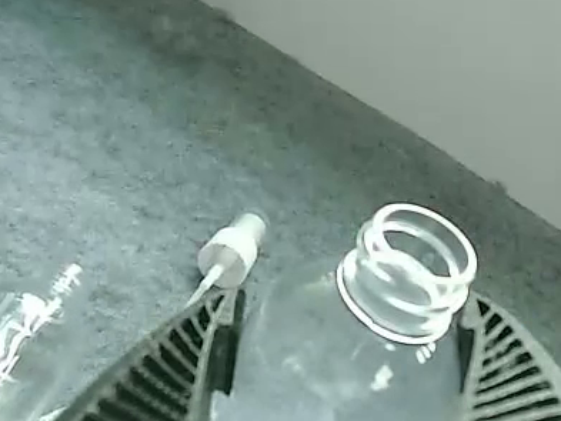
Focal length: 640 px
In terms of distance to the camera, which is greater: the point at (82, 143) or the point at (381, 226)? The point at (82, 143).
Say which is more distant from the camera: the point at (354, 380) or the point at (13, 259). The point at (13, 259).
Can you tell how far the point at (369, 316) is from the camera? Around 11.3 cm.
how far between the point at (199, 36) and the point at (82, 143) Around 16.8 cm.
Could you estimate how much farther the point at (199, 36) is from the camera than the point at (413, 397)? Around 34.7 cm.
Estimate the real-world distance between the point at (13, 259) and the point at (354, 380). Around 18.8 cm.
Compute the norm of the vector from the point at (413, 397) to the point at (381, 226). Around 3.1 cm.
